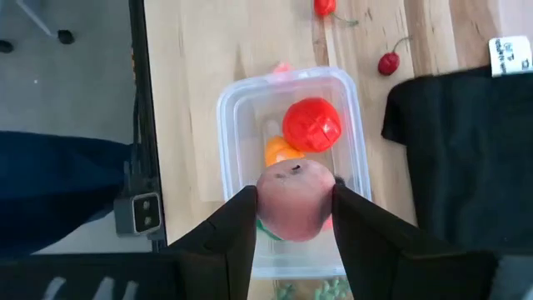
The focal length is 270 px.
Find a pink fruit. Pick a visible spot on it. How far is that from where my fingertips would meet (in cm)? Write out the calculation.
Where the fingertips would meet: at (297, 196), depth ≈ 10.9 cm
Pink fruit: at (292, 198), depth ≈ 10.2 cm
Ahead = object depth − fingertip depth = 10.2 − 10.9 = -0.7 cm
Right of the fingertips ≈ -0.3 cm
Down from the fingertips ≈ 0.0 cm
Total distance = √(ahead² + right² + down²) = √((-0.7)² + (-0.3)² + 0.0²) = 0.8 cm
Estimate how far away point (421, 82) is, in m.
0.266
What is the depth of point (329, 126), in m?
0.255
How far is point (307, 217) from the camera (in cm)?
10.4
